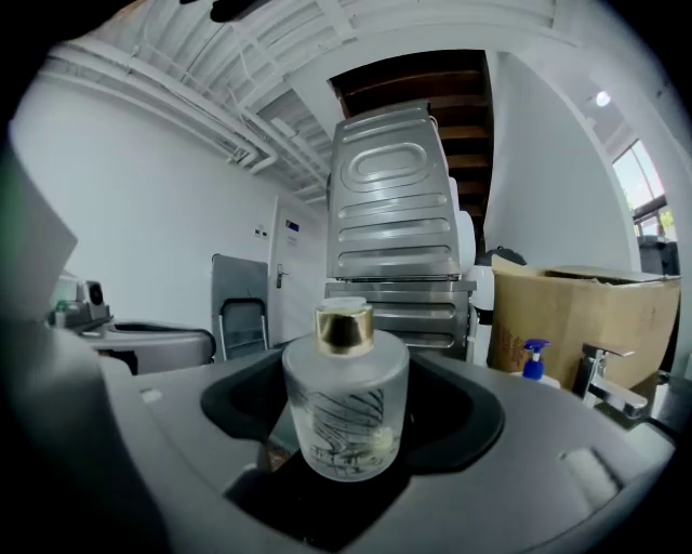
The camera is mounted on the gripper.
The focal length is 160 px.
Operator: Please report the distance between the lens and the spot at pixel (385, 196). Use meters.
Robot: 0.6 metres
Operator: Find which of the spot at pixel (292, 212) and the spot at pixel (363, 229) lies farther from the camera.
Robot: The spot at pixel (292, 212)
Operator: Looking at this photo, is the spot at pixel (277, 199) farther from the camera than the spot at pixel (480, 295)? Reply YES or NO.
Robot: YES
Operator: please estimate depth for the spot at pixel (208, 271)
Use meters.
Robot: 1.3 metres
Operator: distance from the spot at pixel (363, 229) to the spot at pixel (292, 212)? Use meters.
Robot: 2.2 metres
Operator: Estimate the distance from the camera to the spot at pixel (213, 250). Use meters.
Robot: 1.4 metres
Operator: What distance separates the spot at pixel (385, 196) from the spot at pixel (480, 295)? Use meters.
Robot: 0.9 metres
